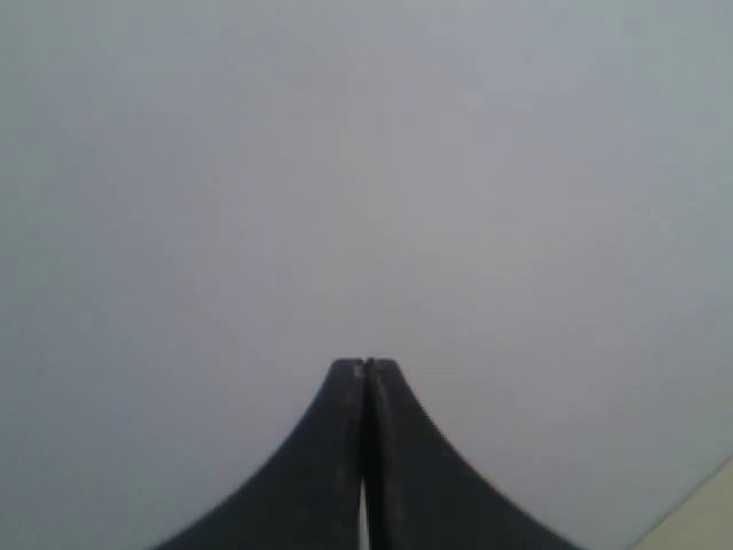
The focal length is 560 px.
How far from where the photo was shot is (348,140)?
41.1 centimetres

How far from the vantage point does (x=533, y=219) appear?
1.506 feet

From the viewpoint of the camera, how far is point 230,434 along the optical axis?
1.471ft

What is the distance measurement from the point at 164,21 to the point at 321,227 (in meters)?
0.174

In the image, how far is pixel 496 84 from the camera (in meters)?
0.428

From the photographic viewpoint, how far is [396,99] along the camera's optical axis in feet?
1.352

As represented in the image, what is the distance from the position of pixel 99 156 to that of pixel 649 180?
427 millimetres

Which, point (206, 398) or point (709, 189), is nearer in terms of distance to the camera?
point (206, 398)

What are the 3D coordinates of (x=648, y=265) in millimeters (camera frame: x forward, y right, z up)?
(490, 245, -14)

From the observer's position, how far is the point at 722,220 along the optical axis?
0.495m

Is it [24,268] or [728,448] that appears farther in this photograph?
[728,448]

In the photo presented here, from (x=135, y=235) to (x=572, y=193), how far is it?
13.31 inches

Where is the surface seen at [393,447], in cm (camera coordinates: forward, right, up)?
(8.2, 0.4, -2.9)

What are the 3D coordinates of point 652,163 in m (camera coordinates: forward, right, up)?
(0.471, 0.238, 0.071)

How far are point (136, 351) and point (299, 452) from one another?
14.75 inches

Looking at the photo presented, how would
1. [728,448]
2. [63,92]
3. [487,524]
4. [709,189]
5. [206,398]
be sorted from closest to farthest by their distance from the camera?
[487,524] → [63,92] → [206,398] → [709,189] → [728,448]

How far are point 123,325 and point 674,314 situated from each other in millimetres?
460

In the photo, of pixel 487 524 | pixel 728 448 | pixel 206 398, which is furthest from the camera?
pixel 728 448

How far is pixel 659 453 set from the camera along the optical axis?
1.760ft

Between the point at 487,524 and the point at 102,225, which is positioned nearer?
the point at 487,524

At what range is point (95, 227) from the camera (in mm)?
395

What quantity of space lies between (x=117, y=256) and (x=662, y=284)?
1.463ft

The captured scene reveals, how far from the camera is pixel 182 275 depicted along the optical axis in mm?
411
